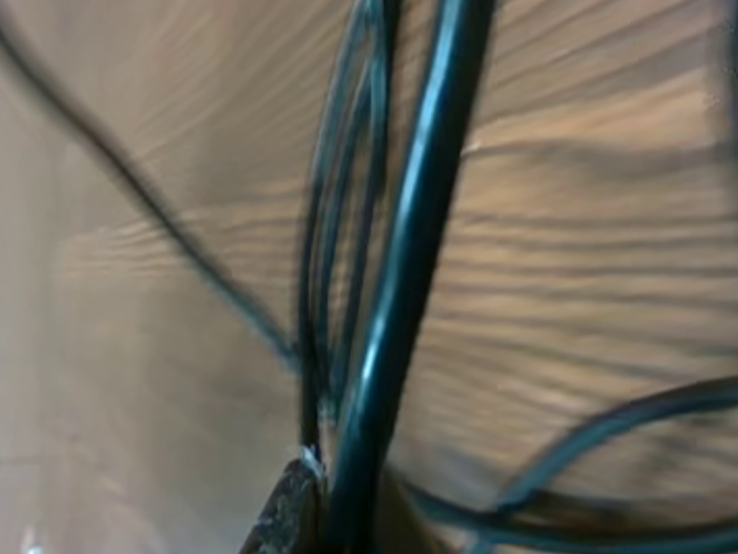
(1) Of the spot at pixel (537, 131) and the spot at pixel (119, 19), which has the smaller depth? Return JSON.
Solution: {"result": "spot at pixel (537, 131)"}
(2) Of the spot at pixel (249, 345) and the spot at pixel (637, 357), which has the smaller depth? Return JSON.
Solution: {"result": "spot at pixel (637, 357)"}
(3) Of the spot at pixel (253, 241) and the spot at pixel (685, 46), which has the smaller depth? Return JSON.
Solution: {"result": "spot at pixel (685, 46)"}
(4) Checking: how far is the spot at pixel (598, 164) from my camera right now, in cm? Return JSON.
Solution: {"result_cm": 12.5}
